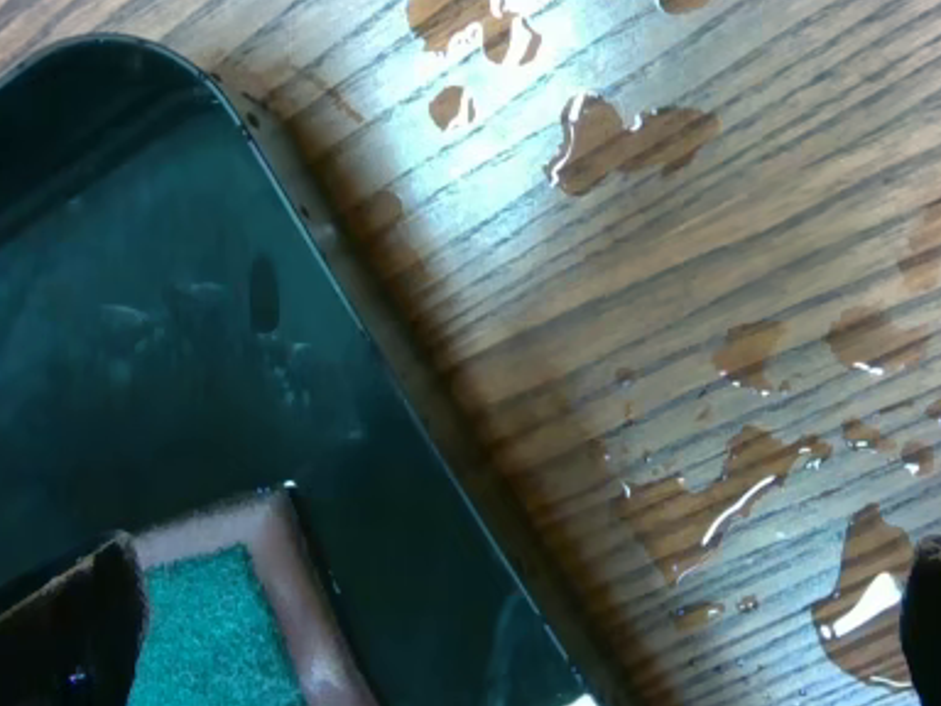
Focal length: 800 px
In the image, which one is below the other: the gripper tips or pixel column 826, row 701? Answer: Pixel column 826, row 701.
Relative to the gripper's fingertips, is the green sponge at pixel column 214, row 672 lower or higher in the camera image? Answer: Lower.
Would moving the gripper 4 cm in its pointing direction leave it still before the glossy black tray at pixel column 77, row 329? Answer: Yes.
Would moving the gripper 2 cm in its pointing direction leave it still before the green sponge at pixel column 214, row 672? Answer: Yes.
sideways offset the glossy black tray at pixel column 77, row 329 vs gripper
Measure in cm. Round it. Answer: Left 10 cm.
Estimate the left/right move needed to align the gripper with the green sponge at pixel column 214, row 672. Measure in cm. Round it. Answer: Left 6 cm.
